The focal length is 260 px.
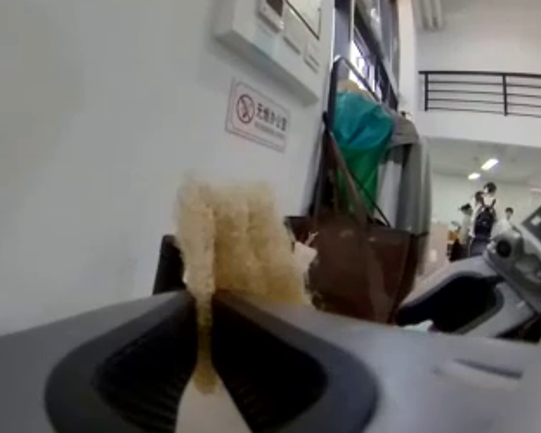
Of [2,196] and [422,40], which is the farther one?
[422,40]

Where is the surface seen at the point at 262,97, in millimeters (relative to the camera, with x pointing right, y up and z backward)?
(-9, 280, -588)

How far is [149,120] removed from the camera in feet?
1.165

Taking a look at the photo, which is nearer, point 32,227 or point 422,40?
point 32,227

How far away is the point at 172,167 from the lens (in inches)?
16.50

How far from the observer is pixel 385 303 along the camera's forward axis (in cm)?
66.3

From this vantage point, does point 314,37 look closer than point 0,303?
No

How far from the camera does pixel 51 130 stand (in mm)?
233

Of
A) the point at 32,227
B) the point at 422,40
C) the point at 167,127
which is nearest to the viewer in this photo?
the point at 32,227

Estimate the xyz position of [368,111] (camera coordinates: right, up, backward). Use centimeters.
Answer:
(35.0, 34.5, -87.3)

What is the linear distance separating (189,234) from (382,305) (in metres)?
0.674

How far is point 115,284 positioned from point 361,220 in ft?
2.007

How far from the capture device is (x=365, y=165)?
908 millimetres

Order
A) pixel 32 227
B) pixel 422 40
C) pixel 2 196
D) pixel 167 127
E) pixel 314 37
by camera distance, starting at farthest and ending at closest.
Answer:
1. pixel 422 40
2. pixel 314 37
3. pixel 167 127
4. pixel 32 227
5. pixel 2 196

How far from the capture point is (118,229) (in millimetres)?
359

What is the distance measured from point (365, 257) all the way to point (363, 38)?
2.293 metres

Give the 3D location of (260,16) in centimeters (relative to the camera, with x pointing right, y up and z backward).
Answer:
(0.3, 41.0, -45.5)

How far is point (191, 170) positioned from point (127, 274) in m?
0.217

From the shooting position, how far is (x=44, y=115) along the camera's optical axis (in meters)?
0.219

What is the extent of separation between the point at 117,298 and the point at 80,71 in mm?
361

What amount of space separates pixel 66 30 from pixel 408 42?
4.579m

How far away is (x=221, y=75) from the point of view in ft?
1.509

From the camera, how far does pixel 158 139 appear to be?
379mm
